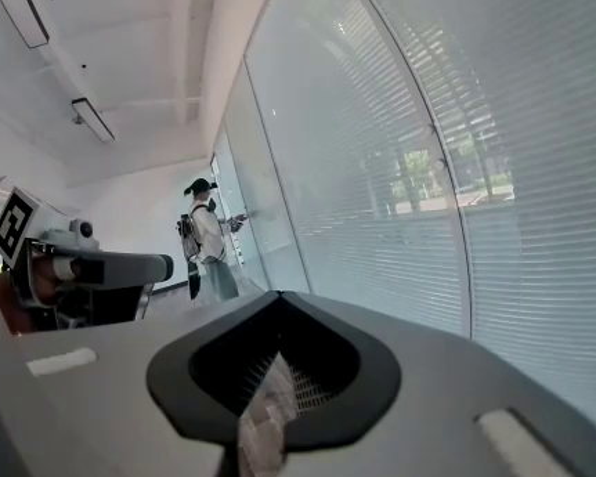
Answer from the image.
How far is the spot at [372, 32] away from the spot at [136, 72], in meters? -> Roughly 3.06 m.
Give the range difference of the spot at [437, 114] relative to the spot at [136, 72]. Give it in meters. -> Approximately -1.27 m.
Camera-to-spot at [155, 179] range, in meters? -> The depth is 3.30 m.
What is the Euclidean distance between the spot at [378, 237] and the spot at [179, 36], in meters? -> Around 2.87 m, point to point.
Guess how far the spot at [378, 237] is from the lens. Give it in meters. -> Depth: 0.85 m.
